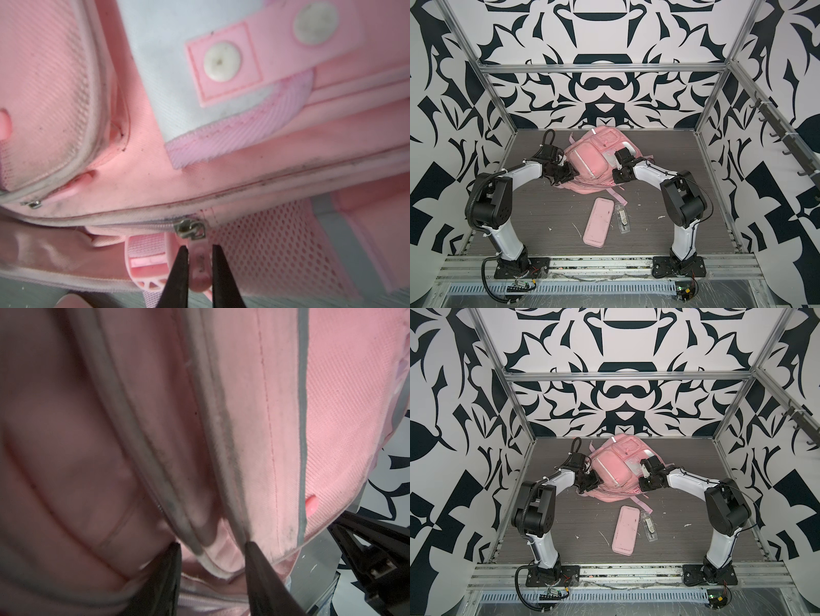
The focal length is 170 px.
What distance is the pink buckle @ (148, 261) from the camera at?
3.7 inches

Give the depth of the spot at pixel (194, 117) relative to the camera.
2.5 inches

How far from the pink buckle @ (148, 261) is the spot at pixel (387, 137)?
4.7 inches

